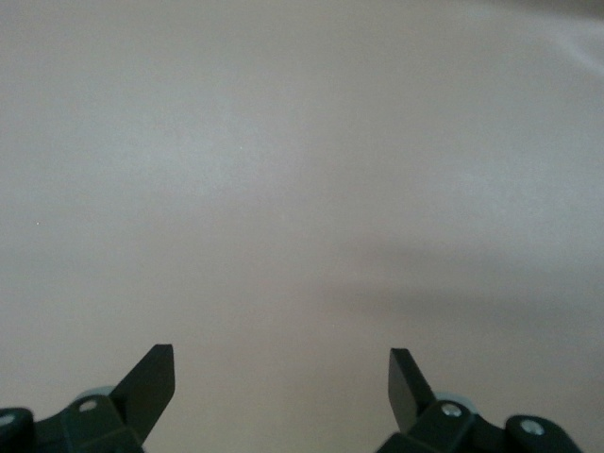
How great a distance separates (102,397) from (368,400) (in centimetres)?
63.1

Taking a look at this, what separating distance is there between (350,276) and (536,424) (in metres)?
0.549

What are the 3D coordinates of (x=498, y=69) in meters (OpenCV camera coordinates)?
(0.327, -0.272, 0.611)

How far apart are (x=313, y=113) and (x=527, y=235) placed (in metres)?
0.426

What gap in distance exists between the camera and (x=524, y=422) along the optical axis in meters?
0.098

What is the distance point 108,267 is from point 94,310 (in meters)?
0.084

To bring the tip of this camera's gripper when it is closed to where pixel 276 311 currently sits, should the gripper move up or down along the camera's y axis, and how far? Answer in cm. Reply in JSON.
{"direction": "down", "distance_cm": 8.2}

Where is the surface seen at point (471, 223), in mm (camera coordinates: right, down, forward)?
(289, -13, 633)

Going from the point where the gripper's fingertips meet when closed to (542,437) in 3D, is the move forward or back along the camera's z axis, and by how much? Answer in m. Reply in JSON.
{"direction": "back", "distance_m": 0.073}

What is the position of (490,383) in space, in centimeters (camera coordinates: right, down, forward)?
(33.3, 27.5, 65.1)

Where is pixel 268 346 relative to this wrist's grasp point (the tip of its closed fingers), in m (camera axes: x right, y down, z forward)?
(-0.055, 0.146, 0.490)

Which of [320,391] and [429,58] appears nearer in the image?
[429,58]

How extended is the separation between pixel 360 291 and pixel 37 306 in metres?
0.583

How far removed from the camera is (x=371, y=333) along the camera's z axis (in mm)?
649

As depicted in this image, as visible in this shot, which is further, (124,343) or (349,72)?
(124,343)

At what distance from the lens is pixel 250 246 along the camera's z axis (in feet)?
2.105

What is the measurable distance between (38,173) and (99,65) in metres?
0.217

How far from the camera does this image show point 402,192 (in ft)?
2.068

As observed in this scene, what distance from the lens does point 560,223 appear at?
2.066 ft

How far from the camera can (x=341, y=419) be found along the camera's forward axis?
661 mm

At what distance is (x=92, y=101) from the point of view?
0.626 meters

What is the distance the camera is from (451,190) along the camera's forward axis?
629 mm

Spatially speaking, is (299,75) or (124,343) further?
(124,343)

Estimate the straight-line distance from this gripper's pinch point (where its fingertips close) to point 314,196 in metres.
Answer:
0.485

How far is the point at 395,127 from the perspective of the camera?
0.622m
